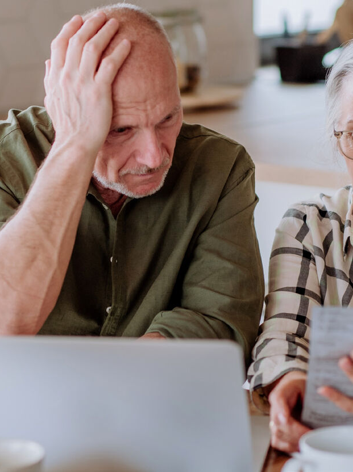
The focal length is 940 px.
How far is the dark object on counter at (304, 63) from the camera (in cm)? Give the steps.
Edges: (275, 51), (327, 51)
Real span ≈ 20.0 cm
Apparent span = 327 - 275 = 52 px
Distance = focal length × real span / apparent span = 940 × 20.0 / 52 = 361.5 cm
